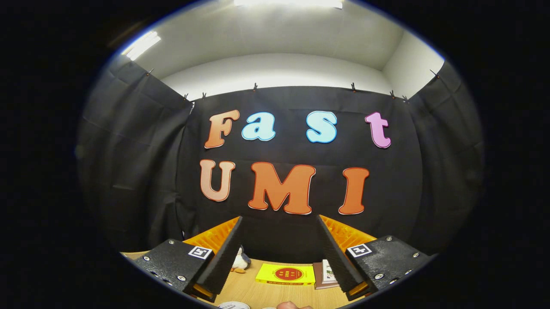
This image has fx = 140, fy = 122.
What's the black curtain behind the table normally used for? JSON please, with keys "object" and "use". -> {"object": "black curtain", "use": "blocking off the background or light"}
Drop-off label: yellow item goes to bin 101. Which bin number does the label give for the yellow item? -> Bin 101
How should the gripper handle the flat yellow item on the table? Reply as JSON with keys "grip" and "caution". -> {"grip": "close gently on opposite edges", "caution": "avoid squeezing hard, it could bend or crush"}
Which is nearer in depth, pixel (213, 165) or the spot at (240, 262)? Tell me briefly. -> Closer: the spot at (240, 262)
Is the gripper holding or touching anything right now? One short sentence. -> The gripper is open and isn't holding anything between its fingers.
